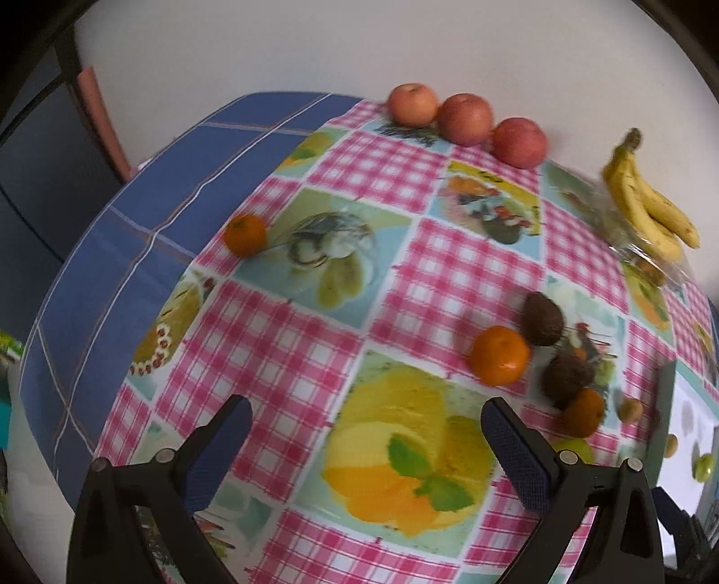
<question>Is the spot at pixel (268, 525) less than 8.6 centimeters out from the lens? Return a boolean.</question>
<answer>false</answer>
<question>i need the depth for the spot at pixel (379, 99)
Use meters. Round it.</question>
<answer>0.35 meters</answer>
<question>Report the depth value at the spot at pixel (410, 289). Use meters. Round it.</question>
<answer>0.20 meters</answer>
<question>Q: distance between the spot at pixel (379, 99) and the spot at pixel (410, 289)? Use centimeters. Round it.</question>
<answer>37 centimeters</answer>
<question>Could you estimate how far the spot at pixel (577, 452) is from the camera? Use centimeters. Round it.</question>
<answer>12 centimeters</answer>
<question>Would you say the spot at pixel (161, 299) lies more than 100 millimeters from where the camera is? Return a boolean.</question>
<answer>true</answer>
